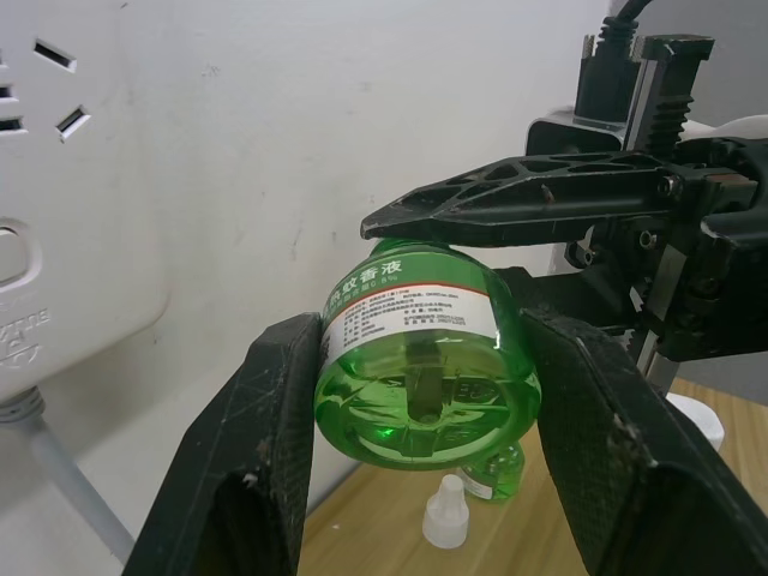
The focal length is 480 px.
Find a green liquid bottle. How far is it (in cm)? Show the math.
Location: (427, 384)
Edges: (322, 346), (532, 367)
Size in the image = sqrt((532 - 322)**2 + (367 - 346)**2) = 211 px
Actual size ~ 3.7 cm
Distance from the camera = focal length * actual size / size in the image = 480 * 3.7 / 211 = 8.4 cm
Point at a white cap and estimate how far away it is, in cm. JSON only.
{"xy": [454, 525], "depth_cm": 34.3}
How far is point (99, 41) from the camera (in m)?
0.108
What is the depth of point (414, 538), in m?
0.348
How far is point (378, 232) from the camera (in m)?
0.104
